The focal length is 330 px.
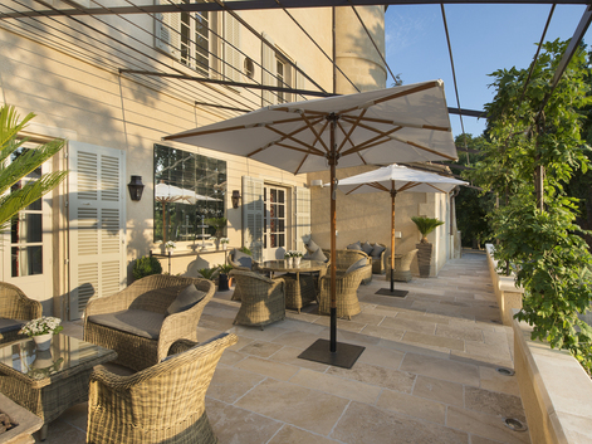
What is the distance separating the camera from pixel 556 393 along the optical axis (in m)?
1.52

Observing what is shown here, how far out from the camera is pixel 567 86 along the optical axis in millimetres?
2497

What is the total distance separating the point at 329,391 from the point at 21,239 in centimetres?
405

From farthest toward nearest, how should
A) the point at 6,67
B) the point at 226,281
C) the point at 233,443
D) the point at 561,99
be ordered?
the point at 226,281
the point at 6,67
the point at 561,99
the point at 233,443

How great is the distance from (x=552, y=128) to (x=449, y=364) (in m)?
2.43

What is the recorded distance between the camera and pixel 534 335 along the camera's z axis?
219cm

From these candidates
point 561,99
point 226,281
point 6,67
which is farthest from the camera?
point 226,281

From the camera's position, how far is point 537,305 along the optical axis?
7.33ft

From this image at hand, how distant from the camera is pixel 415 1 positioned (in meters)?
2.24

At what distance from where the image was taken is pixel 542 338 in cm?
214

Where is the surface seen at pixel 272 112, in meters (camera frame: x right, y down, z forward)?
(-0.20, -0.94, 2.87)

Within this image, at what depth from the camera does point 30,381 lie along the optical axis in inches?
79.4

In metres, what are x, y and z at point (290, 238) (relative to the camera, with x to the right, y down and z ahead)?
(-0.11, 0.44, 9.10)

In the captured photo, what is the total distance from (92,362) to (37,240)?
281 cm

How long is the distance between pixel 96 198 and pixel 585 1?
532 cm

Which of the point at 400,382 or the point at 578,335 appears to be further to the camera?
the point at 400,382

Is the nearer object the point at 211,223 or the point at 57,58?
the point at 57,58

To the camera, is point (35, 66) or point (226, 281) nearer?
point (35, 66)

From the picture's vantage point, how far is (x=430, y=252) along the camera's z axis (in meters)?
7.63

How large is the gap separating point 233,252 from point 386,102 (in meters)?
3.90

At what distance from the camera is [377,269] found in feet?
26.4

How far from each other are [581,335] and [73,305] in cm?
531

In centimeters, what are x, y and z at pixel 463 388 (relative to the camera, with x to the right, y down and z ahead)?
(135, 133, 260)
